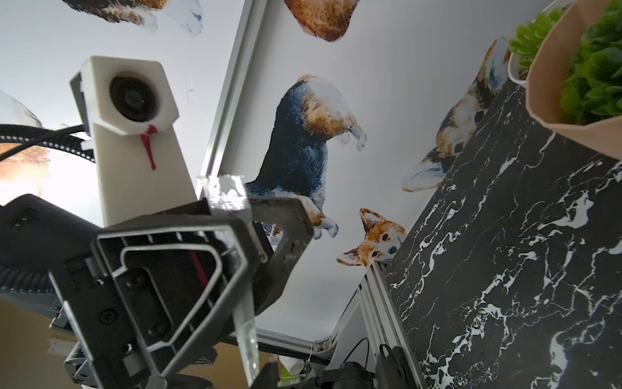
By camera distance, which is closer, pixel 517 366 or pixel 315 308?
pixel 517 366

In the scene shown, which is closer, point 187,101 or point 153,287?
point 153,287

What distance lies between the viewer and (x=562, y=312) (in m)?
0.26

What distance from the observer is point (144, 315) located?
0.12 metres

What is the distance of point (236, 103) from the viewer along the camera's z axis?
468mm

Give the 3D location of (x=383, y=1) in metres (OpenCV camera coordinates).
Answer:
(0.113, -0.275, 0.442)

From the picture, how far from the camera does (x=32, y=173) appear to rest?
0.52 m

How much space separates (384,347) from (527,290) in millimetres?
280

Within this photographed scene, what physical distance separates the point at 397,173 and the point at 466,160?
0.13 m

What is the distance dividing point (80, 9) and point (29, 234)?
1.350 ft

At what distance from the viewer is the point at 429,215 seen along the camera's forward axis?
51.5cm

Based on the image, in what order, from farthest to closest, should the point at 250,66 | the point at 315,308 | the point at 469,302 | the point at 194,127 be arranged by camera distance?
the point at 315,308 > the point at 194,127 > the point at 250,66 > the point at 469,302

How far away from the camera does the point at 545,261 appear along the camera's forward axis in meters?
0.29

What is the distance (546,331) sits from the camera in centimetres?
26.2

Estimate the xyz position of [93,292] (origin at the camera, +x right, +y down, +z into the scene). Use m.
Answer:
(-0.089, 0.038, 0.117)

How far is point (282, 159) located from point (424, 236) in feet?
0.99

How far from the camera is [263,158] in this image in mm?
532

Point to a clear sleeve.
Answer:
(243, 309)
